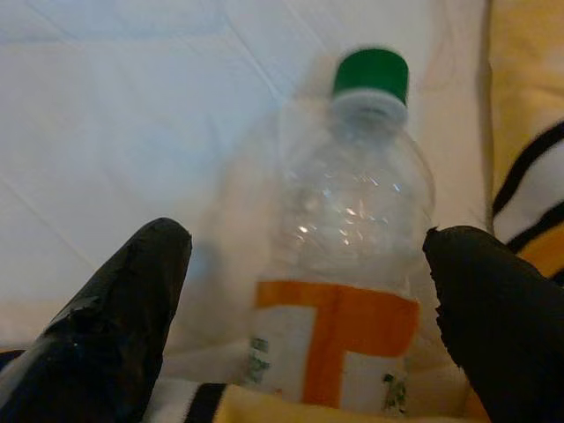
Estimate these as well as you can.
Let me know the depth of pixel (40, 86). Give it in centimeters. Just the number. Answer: 12.2
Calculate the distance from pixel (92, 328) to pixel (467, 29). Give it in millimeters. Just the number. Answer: 161
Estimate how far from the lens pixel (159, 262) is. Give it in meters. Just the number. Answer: 0.078
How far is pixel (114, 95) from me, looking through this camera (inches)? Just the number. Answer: 4.9
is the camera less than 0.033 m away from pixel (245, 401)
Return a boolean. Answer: false
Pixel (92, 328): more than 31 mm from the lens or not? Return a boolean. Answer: true
